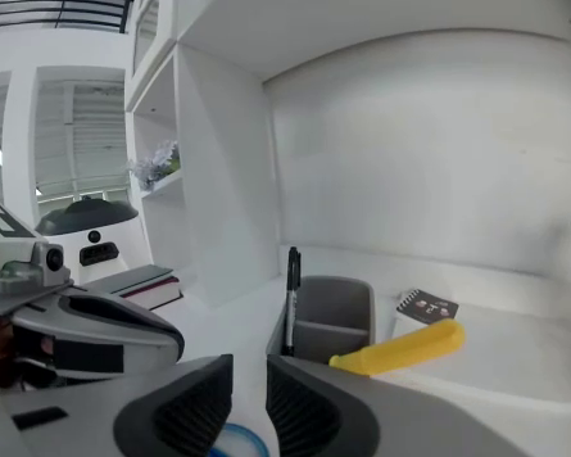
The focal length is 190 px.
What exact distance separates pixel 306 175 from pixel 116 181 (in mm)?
5555

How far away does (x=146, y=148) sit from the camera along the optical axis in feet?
1.477

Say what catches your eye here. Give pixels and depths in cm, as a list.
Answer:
- small notebook [426,307]: 26.3 cm
- grey pen holder [331,313]: 23.0 cm
- black pen [291,276]: 20.1 cm

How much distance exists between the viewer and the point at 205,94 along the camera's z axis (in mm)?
316

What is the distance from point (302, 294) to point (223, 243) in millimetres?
191

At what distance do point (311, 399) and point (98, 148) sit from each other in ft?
15.490

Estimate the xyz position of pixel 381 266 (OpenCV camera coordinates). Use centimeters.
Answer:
(18.8, 6.8, 36.3)

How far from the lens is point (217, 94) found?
33.9 centimetres

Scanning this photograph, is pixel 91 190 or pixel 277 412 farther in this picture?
pixel 91 190

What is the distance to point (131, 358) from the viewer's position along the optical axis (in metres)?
0.072

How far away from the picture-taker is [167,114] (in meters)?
0.481

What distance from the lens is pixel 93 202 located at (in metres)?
0.599

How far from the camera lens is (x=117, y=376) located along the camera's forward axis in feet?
0.210

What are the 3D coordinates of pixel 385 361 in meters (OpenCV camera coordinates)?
(0.069, 0.083, 0.105)

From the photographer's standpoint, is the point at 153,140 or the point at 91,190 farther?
the point at 91,190

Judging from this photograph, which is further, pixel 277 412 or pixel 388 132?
pixel 388 132

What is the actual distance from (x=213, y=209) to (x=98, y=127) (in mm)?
3626

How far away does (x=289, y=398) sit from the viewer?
0.070 metres
